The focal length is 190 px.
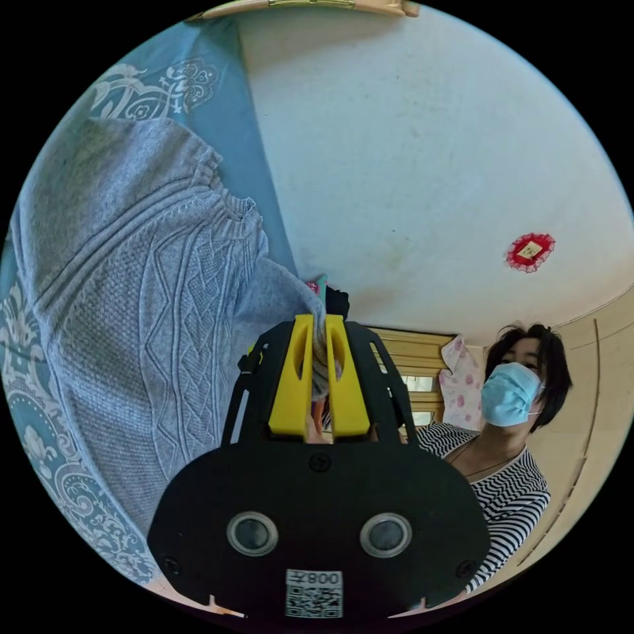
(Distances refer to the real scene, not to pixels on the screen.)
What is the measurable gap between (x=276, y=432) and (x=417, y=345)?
2449 mm

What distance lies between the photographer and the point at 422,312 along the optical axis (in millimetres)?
1575

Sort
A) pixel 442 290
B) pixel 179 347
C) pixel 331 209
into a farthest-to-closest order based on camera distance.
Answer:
pixel 442 290 > pixel 331 209 > pixel 179 347

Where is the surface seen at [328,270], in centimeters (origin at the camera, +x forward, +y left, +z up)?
(111.7, -5.3, 31.5)

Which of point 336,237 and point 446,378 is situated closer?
point 336,237

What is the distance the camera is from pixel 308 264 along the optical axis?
107.2 cm

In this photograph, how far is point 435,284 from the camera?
108.3 centimetres

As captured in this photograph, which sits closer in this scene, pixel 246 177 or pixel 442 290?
pixel 246 177

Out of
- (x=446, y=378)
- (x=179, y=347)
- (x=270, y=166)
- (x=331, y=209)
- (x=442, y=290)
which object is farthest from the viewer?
(x=446, y=378)

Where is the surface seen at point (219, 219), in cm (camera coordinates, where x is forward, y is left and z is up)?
(29.9, 19.6, 19.9)

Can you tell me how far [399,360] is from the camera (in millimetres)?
2087

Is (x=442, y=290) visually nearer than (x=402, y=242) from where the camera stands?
No

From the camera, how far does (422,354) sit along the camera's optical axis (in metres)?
2.112

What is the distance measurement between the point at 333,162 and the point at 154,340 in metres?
0.646

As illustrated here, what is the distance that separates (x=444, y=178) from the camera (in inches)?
16.11

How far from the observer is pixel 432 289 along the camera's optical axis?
3.765ft

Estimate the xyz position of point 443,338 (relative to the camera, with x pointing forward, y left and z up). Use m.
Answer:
(2.183, -1.676, -0.229)

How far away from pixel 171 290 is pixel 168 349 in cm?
9.5

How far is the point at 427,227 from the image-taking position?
2.107 ft

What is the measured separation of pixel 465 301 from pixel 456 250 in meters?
0.713

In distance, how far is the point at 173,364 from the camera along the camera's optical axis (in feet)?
0.835

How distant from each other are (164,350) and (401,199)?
79.2 centimetres

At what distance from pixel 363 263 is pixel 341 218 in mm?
362
